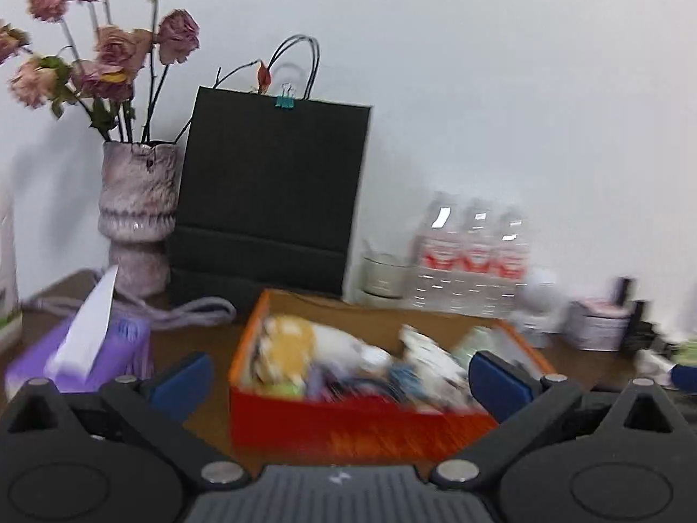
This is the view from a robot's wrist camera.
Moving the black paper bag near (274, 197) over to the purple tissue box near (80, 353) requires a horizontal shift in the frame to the left.
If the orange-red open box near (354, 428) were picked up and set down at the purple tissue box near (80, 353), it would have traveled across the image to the left.
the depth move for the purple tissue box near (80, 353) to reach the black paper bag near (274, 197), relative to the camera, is farther
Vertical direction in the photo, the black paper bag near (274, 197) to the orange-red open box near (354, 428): down.
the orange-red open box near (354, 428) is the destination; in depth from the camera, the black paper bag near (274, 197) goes closer
